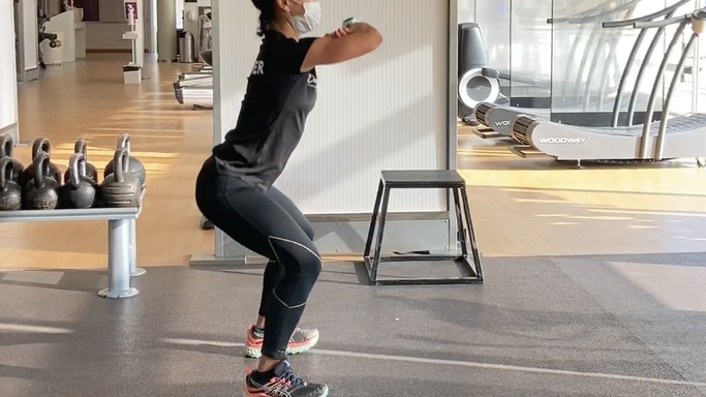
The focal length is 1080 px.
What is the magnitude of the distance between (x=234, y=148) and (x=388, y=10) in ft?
7.28

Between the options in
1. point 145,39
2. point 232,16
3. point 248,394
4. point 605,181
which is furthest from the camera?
point 145,39

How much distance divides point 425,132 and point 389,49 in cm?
46

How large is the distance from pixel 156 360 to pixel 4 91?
241 inches

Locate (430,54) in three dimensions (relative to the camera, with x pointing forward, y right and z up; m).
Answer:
(5.35, 0.39, 0.72)

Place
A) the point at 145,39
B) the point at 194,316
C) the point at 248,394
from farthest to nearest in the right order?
the point at 145,39 → the point at 194,316 → the point at 248,394

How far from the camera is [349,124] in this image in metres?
5.40

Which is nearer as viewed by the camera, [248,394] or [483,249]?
[248,394]

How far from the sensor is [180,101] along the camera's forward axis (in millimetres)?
12810

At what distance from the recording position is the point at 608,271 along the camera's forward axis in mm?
5067

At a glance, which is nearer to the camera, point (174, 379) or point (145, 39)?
point (174, 379)

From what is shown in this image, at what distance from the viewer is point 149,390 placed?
359cm

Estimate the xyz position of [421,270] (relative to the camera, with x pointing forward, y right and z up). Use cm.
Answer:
(518, 33, -34)

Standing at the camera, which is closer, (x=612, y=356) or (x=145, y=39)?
(x=612, y=356)

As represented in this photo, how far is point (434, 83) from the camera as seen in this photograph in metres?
5.38

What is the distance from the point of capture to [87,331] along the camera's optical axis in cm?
426

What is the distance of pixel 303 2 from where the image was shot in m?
3.27

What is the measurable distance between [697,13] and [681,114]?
2.03 metres

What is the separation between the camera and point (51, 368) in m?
3.83

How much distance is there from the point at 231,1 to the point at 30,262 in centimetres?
164

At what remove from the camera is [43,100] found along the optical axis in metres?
13.9

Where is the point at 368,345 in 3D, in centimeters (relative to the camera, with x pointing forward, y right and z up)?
(403, 6, -55)

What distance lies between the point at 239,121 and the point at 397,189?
2.22 m
